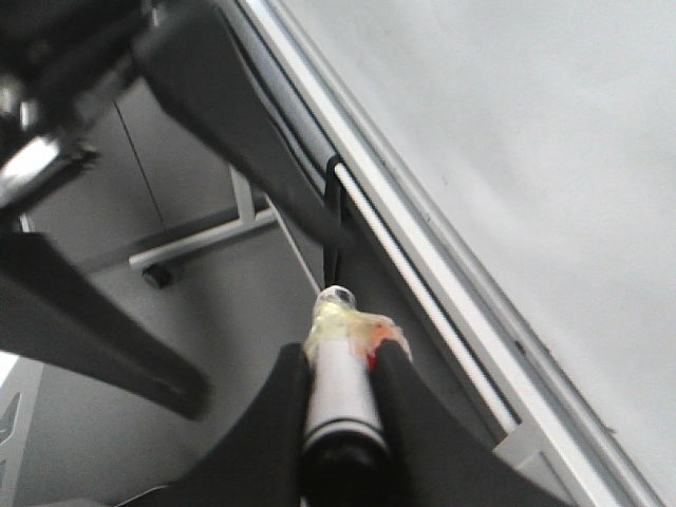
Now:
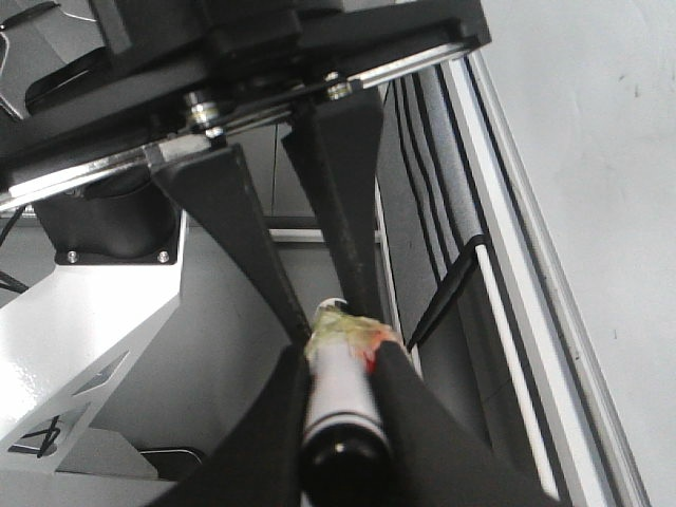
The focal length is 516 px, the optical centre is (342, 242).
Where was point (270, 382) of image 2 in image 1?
on the gripper
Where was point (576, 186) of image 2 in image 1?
[374, 65]
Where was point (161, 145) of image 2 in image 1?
out of view
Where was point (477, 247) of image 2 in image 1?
[335, 168]
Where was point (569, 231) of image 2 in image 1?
[386, 110]
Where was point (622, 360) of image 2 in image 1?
[458, 200]
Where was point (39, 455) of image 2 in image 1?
out of view
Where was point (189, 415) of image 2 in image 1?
[153, 452]
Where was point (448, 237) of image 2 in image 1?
[312, 172]
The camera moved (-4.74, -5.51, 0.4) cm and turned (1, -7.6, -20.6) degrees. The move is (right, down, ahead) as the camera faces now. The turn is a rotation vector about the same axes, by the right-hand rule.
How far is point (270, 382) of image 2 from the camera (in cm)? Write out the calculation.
Same point in image 1: it moves with the camera, so can't triangulate
Depth by eye ≈ 9.3 cm
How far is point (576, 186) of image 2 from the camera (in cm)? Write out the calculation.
Same point in image 1: (374, 65)
Lens distortion: small
With the camera's turn undone = (374, 65) rotated by (-1, 7.6, 20.6) degrees = (502, 106)
Disparity in y = 106 - 186 = -80 px
Pixels from centre = 106 - 242 = -136 px
Depth = (focal length · move down - pixels from centre · move ahead) / disparity = (516 · (-5.51) - (-136) · 0.4) / (-80) = (-2843.16 - (-54.4)) / (-80) = -2788.76 / (-80) = 34.9 cm
